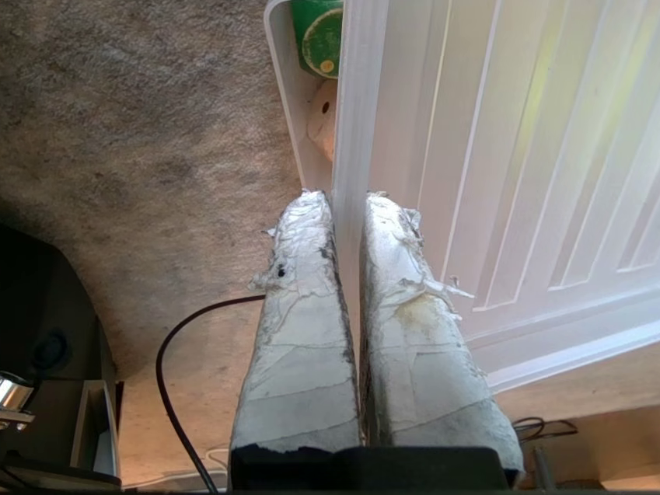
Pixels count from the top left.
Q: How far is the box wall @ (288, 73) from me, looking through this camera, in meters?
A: From the viewpoint of this photo, the box wall @ (288, 73) is 0.271 meters away.
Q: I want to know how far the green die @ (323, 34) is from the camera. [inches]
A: The z-distance from the camera to the green die @ (323, 34) is 10.7 inches.
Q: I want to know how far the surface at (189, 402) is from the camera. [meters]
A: The distance between the lens and the surface at (189, 402) is 0.836 meters.
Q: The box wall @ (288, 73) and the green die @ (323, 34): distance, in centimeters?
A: A string stretched from the box wall @ (288, 73) to the green die @ (323, 34) would measure 2.8 centimeters.
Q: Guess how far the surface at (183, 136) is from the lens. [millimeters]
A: The distance between the lens and the surface at (183, 136) is 388 millimeters.
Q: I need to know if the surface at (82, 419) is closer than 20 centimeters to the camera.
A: No
